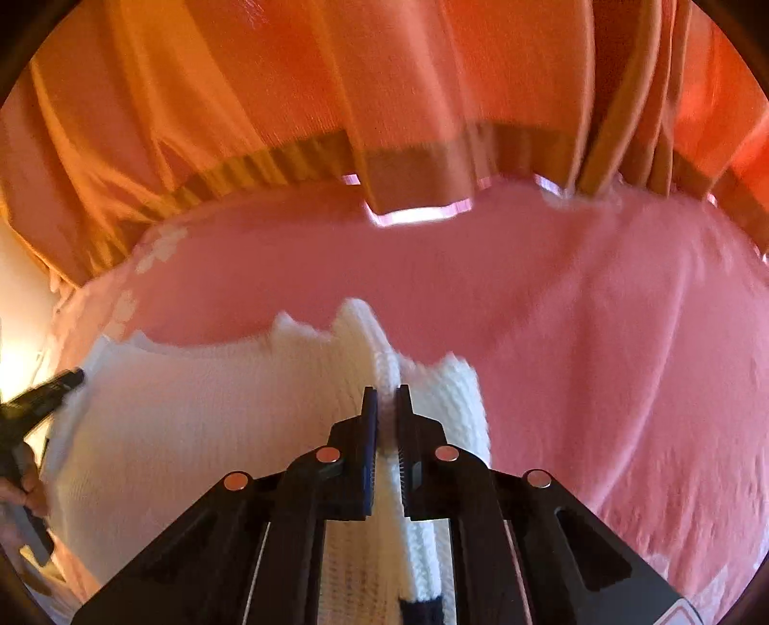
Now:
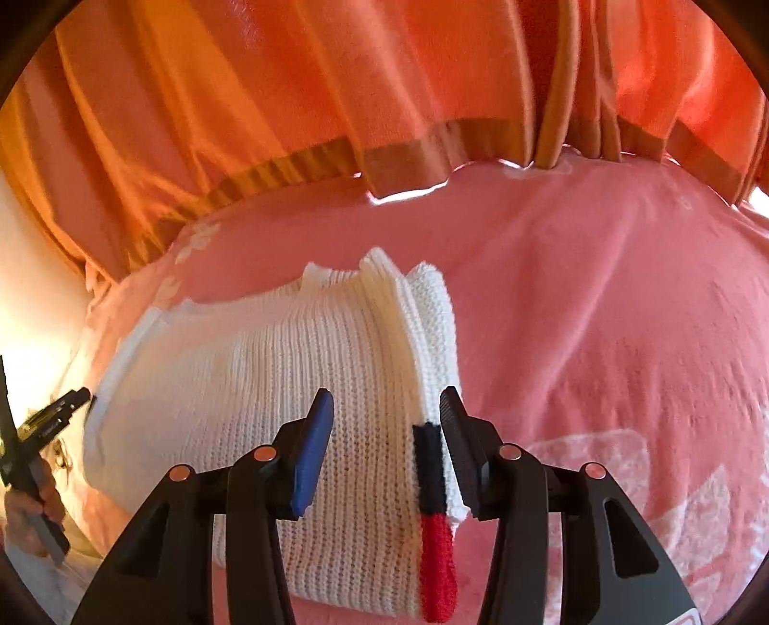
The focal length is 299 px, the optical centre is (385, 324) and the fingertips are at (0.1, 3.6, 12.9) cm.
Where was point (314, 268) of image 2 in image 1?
[287, 321]
